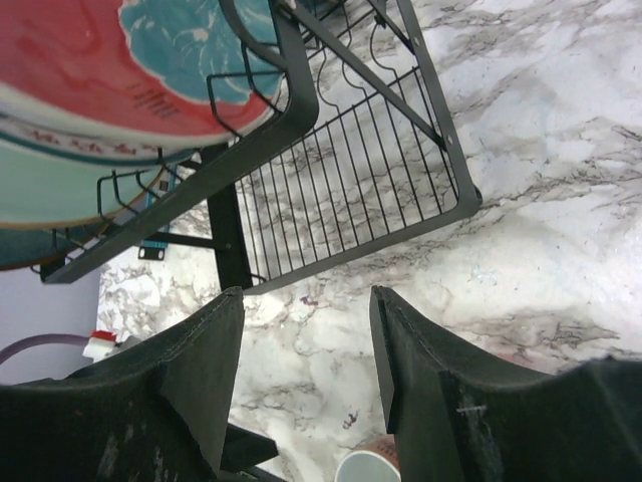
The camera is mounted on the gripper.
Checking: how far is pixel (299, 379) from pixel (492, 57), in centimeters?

About 38.3cm apart.

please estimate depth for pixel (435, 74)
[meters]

That's 0.352m.

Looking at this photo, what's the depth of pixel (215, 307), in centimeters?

Maybe 11.8cm.

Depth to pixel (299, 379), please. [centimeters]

45.1cm, roughly.

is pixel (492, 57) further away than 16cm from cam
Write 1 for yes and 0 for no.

1

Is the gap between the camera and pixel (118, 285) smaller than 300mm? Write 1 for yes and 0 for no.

0

